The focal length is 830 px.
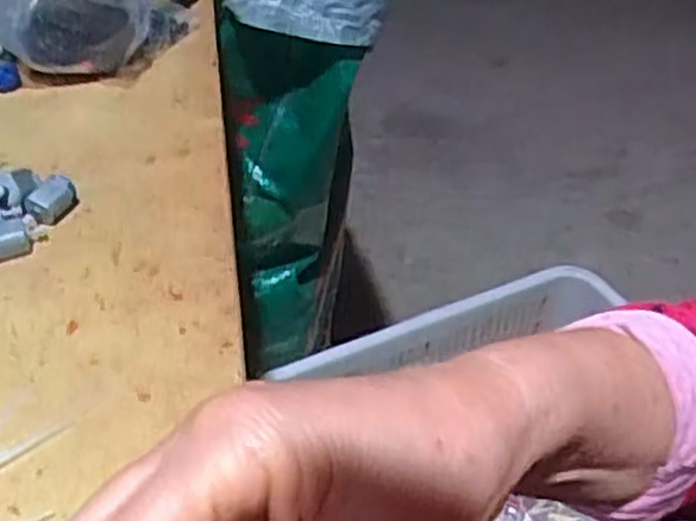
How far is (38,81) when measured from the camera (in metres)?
0.575

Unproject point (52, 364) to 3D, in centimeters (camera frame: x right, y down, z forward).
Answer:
(-13.9, 4.9, 38.7)

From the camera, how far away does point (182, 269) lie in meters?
0.433

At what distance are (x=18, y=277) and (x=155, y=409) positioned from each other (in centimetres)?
12.2

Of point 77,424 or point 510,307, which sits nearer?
point 77,424

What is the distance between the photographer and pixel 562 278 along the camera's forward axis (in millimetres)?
1077

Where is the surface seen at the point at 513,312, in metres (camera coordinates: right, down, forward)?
(0.216, 0.067, 1.085)

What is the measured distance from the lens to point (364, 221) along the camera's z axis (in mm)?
1567

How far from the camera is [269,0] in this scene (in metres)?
0.698

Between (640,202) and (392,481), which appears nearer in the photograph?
(392,481)

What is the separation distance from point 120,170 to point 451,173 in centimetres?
129.6

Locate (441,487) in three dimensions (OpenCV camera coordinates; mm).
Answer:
(23, 56, 205)

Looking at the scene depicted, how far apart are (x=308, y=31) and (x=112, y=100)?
0.713 feet

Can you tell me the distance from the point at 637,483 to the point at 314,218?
606 millimetres

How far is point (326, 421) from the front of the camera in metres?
0.201

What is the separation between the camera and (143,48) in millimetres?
585

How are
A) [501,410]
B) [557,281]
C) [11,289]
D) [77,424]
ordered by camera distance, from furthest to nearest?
[557,281], [11,289], [77,424], [501,410]

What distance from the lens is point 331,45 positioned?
71.8 centimetres

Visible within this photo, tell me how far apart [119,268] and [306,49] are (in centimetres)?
35.2

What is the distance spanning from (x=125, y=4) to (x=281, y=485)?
443 millimetres

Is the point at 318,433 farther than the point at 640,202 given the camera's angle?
No

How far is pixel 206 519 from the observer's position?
0.608ft

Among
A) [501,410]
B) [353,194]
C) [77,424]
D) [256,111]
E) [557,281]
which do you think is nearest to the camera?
[501,410]
